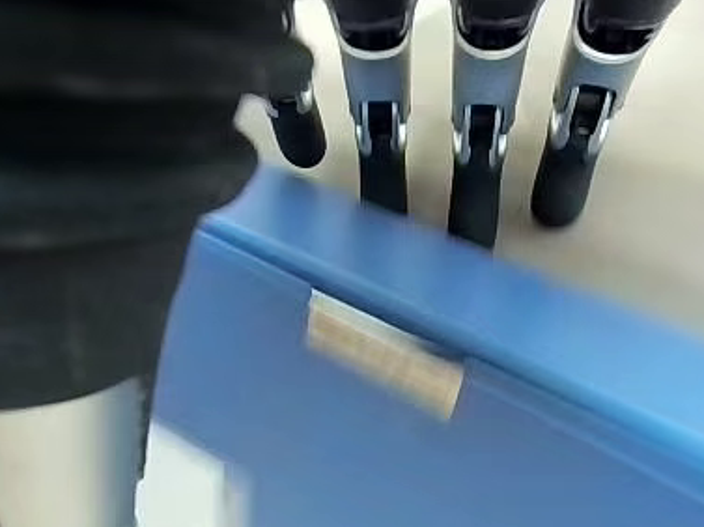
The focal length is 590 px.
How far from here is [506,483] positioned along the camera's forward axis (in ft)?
0.357

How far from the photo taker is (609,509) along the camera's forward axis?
101 mm

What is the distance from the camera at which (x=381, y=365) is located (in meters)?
0.109

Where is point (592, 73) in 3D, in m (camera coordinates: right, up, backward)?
(0.046, 0.036, -0.115)

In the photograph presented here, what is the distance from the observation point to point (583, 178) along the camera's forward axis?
146 mm

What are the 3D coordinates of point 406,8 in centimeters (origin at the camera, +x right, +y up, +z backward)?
(1.0, 4.8, -11.3)

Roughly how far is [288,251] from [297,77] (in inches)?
1.87

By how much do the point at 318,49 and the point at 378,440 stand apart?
0.421ft

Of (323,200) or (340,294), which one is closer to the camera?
(340,294)

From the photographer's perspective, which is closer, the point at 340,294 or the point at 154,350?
the point at 154,350

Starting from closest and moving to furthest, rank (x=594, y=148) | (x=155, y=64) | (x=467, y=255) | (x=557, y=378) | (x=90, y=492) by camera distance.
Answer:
(x=155, y=64)
(x=90, y=492)
(x=557, y=378)
(x=467, y=255)
(x=594, y=148)

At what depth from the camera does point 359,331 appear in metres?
0.108

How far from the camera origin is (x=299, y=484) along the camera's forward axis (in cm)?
13.7

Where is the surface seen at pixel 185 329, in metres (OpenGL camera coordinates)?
(-0.039, -0.016, -0.136)

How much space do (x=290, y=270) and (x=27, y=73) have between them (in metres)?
0.073

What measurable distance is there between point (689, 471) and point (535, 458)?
0.024m

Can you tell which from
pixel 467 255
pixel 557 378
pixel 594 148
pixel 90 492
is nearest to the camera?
pixel 90 492

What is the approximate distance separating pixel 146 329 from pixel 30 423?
0.015 metres

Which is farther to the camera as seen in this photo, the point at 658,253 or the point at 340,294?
the point at 658,253

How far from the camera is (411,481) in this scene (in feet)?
0.395

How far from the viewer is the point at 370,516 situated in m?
0.131

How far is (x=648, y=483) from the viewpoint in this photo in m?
0.096

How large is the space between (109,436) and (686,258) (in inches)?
5.51
